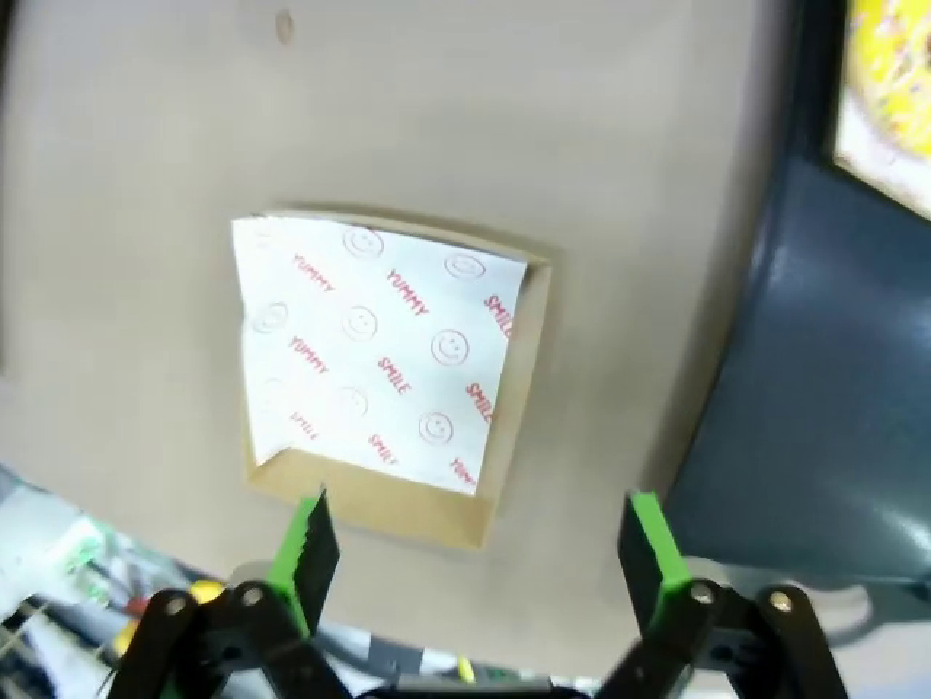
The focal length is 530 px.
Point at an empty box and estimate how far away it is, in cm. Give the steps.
Location: (384, 350)
Opposite edges: (240, 343), (526, 399)
Size in pixels = √((526 - 240)² + (399 - 343)²) = 291 px
Physical size ≈ 13.7 cm
Depth = focal length × physical size / size in pixels = 530 × 13.7 / 291 = 25.0 cm
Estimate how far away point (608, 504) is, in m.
0.262
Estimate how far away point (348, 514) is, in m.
0.257
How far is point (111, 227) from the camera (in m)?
0.255
